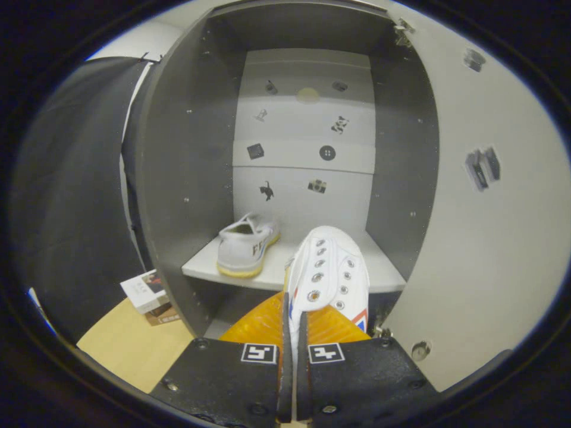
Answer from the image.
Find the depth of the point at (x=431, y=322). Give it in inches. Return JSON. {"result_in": 5.4}
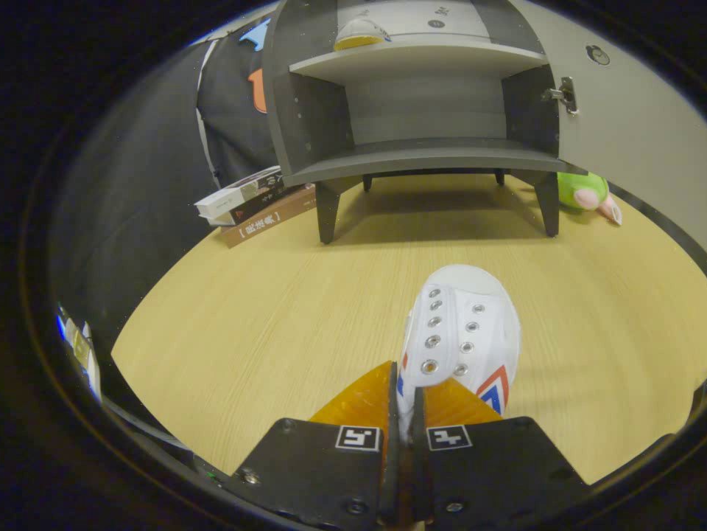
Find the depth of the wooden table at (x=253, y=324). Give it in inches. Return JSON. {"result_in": 10.6}
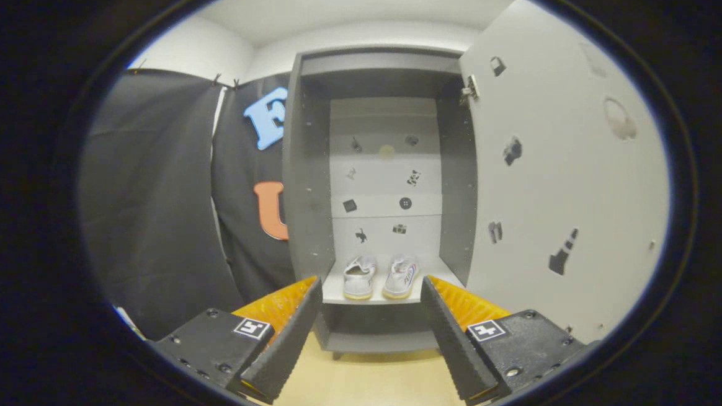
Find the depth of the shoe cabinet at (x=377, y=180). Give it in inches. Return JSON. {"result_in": 24.9}
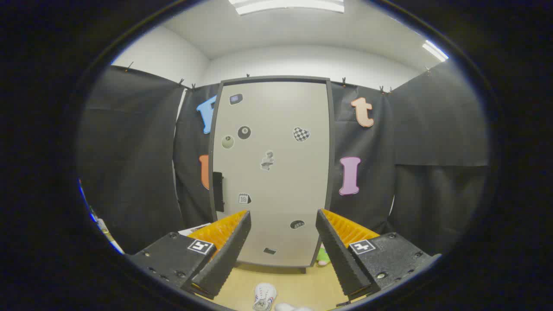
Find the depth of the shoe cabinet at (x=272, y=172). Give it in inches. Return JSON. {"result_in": 16.0}
